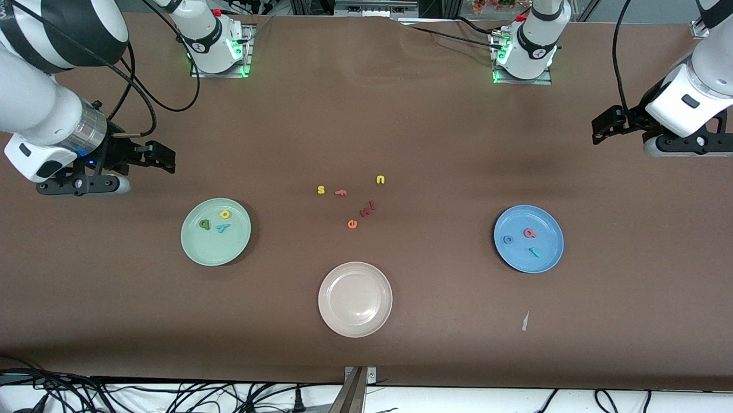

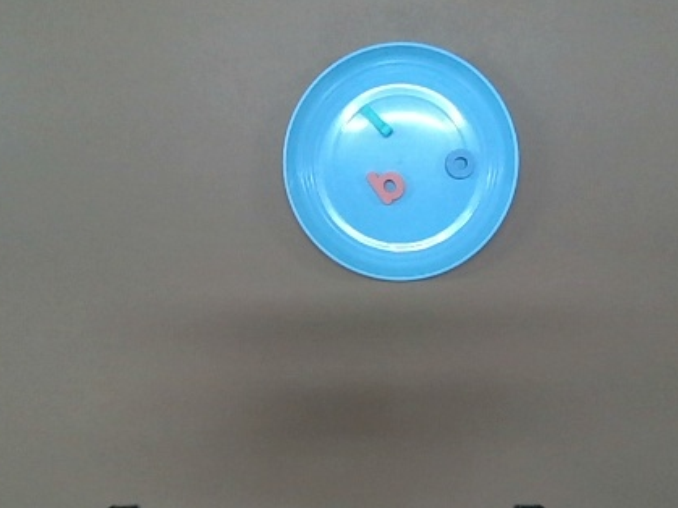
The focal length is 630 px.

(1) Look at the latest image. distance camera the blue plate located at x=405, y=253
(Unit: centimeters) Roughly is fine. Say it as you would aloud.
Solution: fifty-five centimetres
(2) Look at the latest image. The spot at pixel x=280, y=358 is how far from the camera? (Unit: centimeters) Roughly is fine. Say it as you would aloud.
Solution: fifty-eight centimetres
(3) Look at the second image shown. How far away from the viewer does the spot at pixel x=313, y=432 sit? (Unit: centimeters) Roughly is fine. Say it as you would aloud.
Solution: fifty-nine centimetres
